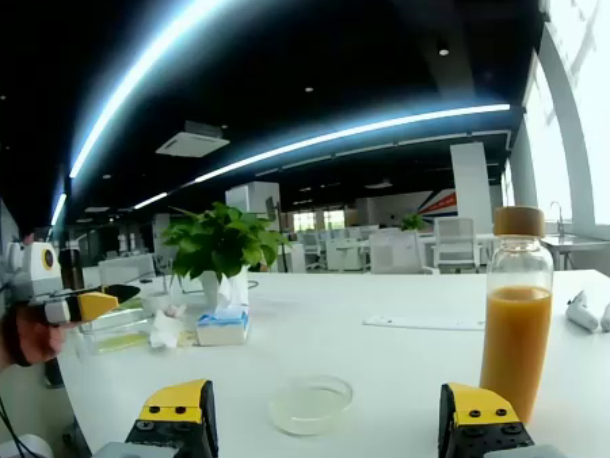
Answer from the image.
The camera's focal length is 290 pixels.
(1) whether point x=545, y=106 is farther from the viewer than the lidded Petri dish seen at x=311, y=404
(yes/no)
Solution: yes
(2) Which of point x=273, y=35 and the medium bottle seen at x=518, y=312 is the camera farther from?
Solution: point x=273, y=35
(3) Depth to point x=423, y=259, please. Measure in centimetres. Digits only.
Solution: 271.9
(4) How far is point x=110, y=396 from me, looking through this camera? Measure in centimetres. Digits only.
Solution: 31.0
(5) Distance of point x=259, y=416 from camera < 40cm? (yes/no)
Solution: yes
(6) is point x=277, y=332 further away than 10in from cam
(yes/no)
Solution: yes
